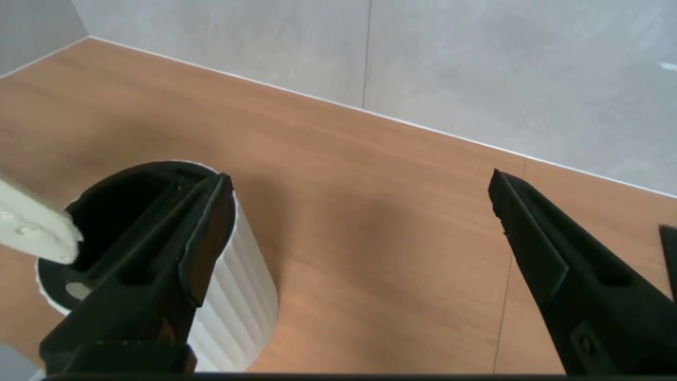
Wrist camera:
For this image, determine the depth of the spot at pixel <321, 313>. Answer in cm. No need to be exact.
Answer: 44
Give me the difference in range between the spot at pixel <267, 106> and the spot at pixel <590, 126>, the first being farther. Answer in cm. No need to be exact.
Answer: 19
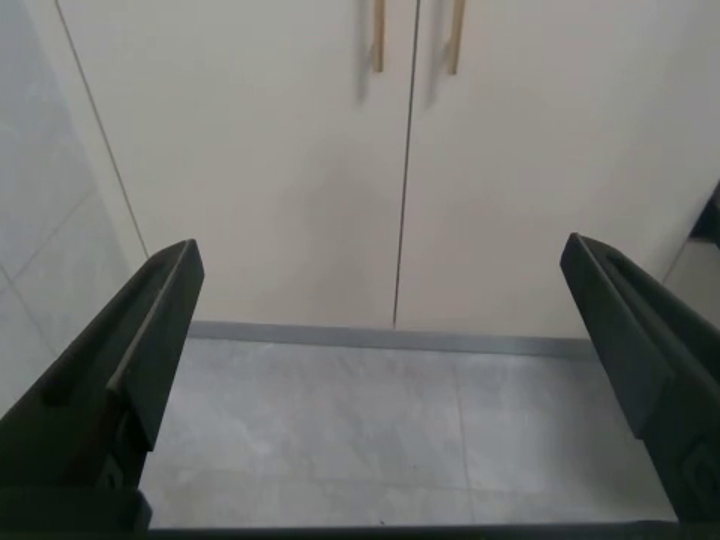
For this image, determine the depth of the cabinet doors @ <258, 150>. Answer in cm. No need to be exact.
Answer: 67
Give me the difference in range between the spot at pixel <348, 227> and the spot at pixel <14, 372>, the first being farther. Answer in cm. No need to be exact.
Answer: 20
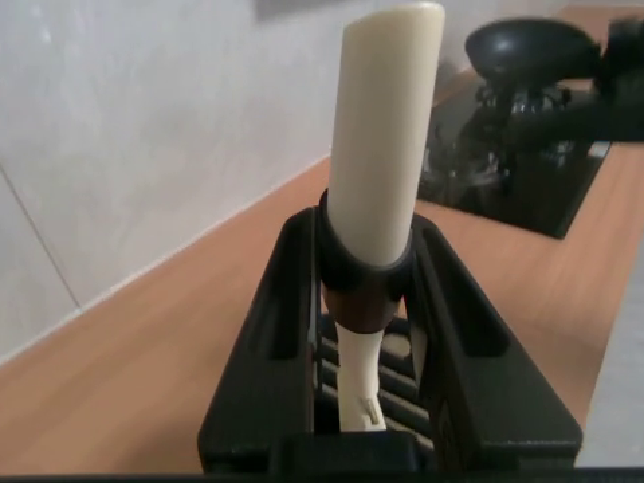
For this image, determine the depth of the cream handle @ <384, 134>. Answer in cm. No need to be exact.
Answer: 8
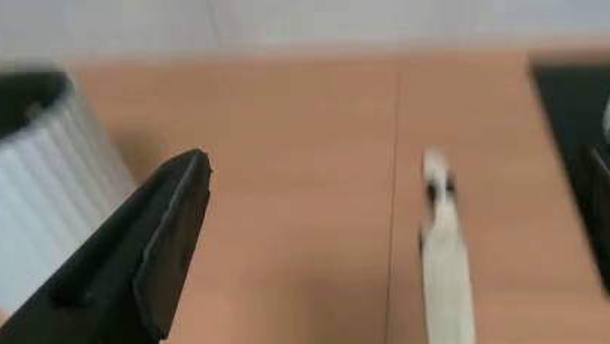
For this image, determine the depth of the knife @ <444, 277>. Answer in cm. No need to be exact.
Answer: 44
